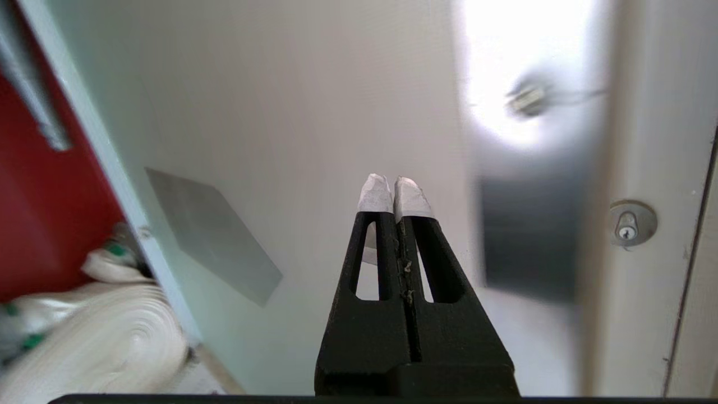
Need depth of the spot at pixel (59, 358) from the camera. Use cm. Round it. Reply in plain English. It's roughly 49 cm from the lens.
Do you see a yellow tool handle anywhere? no
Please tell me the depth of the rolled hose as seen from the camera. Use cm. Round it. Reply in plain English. About 53 cm.
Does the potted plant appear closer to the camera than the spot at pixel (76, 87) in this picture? I can't spot any potted plant.
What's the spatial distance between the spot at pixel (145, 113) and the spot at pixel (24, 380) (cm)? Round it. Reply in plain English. Just about 38 cm.
